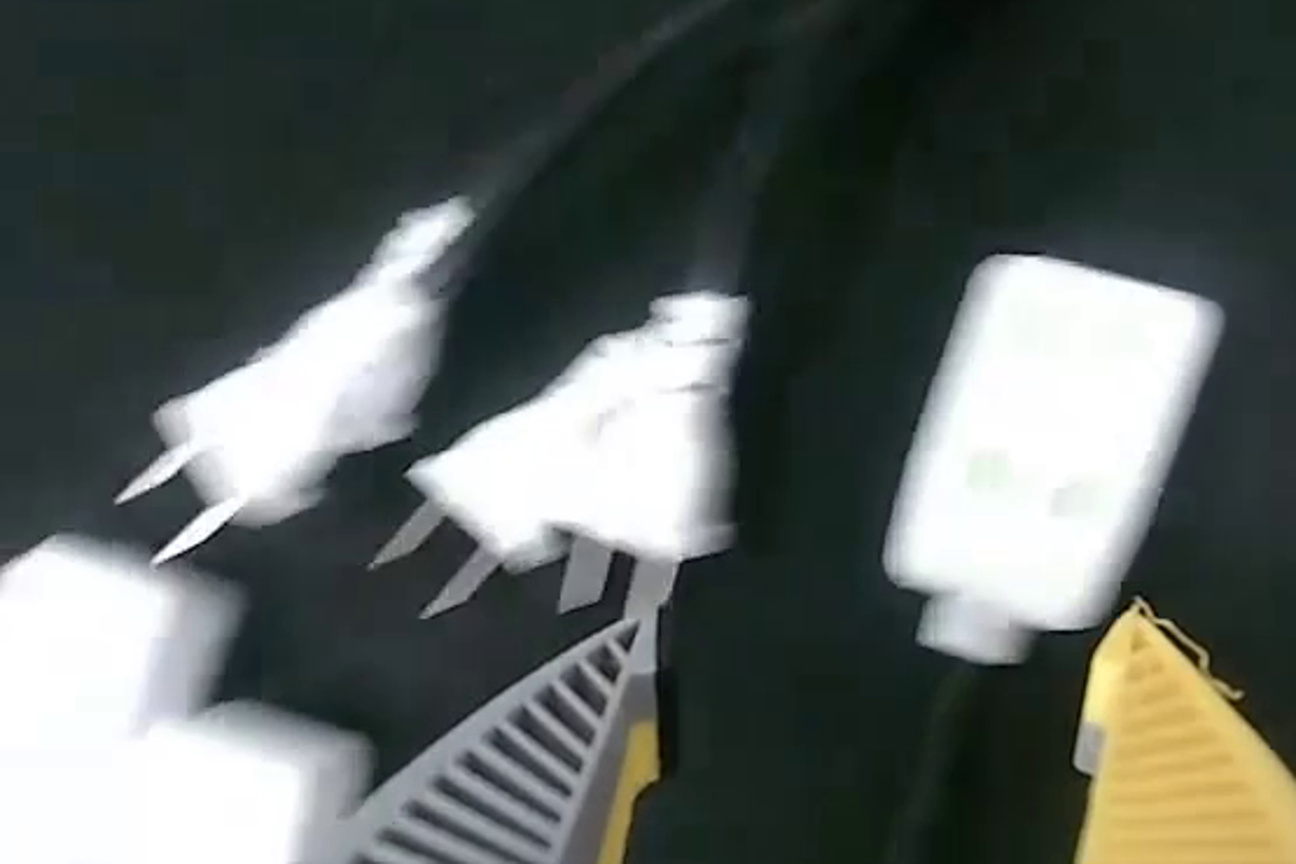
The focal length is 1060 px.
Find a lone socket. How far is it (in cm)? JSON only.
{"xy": [1051, 440], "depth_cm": 14.8}
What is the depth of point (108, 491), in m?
0.200
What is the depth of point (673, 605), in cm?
17.7
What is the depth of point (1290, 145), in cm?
17.3
